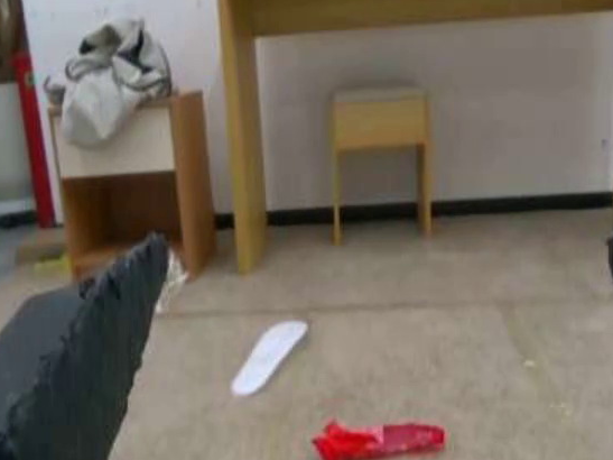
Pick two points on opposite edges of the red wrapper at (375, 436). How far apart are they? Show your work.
Actual span ~ 21.6 cm
Edges: (316, 447), (439, 426)
Span in the image = sqrt((439 - 316)**2 + (447 - 426)**2) = 125 px
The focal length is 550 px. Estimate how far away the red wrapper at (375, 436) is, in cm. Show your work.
Depth = focal length * actual span / span in the image = 550 * 21.6 / 125 = 95.0 cm
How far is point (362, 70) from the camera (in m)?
2.089
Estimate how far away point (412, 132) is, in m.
1.859
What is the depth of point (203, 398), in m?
1.159
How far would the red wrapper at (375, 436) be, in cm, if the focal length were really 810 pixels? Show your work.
Depth = focal length * actual span / span in the image = 810 * 21.6 / 125 = 140.0 cm
